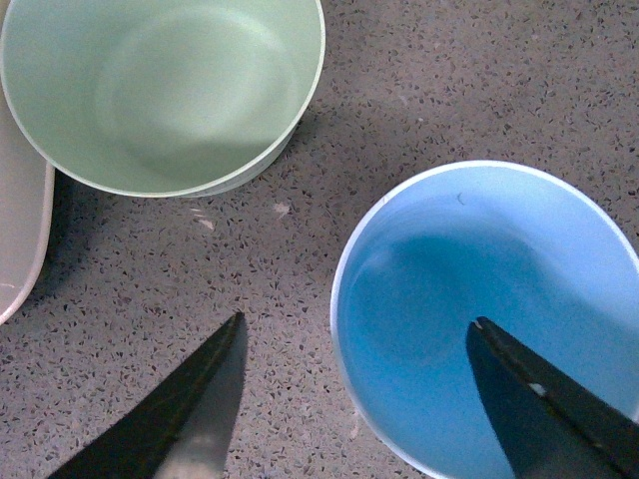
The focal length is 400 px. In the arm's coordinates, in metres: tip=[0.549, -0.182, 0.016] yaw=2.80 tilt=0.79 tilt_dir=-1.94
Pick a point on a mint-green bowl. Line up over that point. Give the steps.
Mint-green bowl: at (145, 97)
Spot straight below the gripper: (354, 328)
Error right in the image ≈ -0.091 m
Error up in the image ≈ 0.109 m
Image right, in the arm's axes = (cos(yaw), sin(yaw)) = (cos(2.80), sin(2.80)) = (-0.942, 0.335)
Image up, in the arm's axes = (-sin(yaw), cos(yaw)) = (-0.335, -0.942)
Move = error right · image right + error up · image up = -0.091 · (-0.942, 0.335) + 0.109 · (-0.335, -0.942) = (0.049, -0.133) m
Goal = tip + move = (0.549, -0.182) + (0.049, -0.133) = (0.598, -0.315) m
Distance to move = √(0.049² + (-0.133)²) = 0.142 m
Lined up before moving (within 0.02 m)? 0.142 ≥ 0.02, so no
